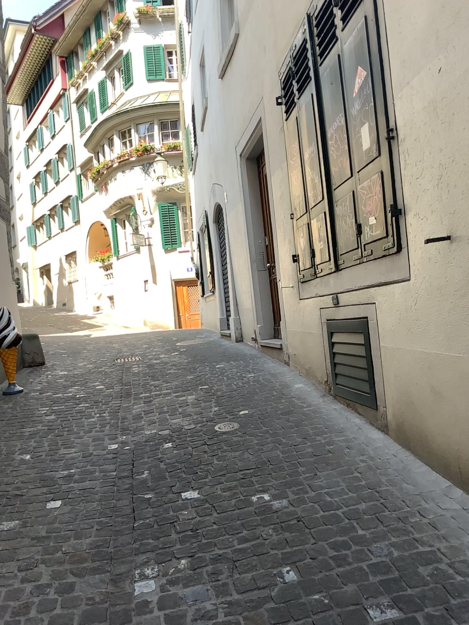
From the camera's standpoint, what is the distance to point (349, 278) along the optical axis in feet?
12.4

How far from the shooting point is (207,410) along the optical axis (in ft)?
14.6

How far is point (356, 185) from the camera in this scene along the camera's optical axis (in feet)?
11.3

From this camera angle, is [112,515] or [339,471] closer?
[112,515]

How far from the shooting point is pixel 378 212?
124 inches

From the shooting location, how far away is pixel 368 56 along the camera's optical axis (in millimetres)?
3074

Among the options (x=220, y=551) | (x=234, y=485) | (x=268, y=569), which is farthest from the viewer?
(x=234, y=485)

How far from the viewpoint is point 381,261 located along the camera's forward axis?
3.21m

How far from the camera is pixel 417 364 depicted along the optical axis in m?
2.87

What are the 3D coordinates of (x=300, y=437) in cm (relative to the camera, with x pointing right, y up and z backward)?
(45, -87, -357)

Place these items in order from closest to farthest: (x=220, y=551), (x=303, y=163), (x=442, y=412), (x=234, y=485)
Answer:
(x=220, y=551) < (x=442, y=412) < (x=234, y=485) < (x=303, y=163)

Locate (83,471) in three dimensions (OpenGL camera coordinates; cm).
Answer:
(-98, -103, -335)

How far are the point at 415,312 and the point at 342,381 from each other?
4.72 feet

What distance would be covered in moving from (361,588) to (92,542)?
127 cm

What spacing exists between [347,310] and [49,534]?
2471 millimetres

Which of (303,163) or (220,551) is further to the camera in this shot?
(303,163)

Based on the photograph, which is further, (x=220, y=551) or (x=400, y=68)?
(x=400, y=68)

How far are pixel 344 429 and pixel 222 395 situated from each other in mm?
1536

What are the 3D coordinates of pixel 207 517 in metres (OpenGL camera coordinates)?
(-0.14, -1.04, -2.62)

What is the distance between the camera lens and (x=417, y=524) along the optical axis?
2340 mm

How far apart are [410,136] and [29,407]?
4.04 m

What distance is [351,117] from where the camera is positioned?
3416mm

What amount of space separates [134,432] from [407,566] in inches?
97.2
